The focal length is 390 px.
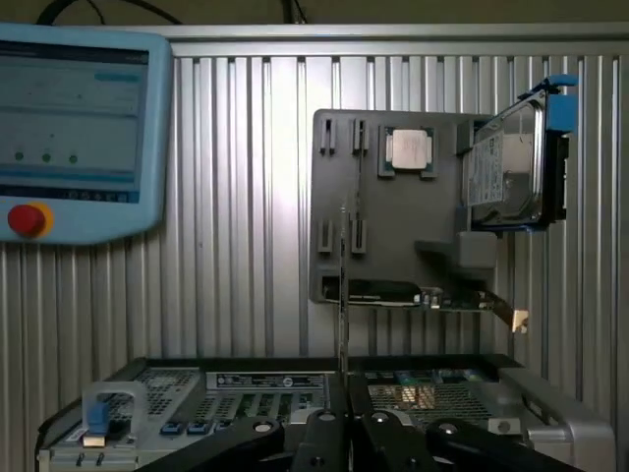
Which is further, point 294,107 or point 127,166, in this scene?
point 294,107

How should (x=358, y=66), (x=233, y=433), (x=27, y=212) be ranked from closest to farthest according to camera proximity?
(x=233, y=433)
(x=27, y=212)
(x=358, y=66)

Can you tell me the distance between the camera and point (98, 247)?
1.445ft

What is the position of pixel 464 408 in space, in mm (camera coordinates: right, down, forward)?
(131, 146, 335)

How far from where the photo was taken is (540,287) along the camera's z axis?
0.445m

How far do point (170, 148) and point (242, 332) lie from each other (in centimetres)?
22.5

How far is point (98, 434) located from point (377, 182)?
34.5 cm

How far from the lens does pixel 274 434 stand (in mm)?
98

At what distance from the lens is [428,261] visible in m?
0.435

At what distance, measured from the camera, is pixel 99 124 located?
0.407 m

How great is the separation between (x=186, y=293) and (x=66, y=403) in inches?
7.30

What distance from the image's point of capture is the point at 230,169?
0.441 metres

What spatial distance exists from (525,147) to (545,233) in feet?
0.610

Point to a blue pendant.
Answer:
[79,129]

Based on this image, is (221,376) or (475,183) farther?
(221,376)

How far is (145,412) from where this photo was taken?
1.022 ft

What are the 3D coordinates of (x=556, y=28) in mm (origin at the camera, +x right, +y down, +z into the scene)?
(278, -243, 437)

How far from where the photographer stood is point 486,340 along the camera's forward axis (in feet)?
1.458
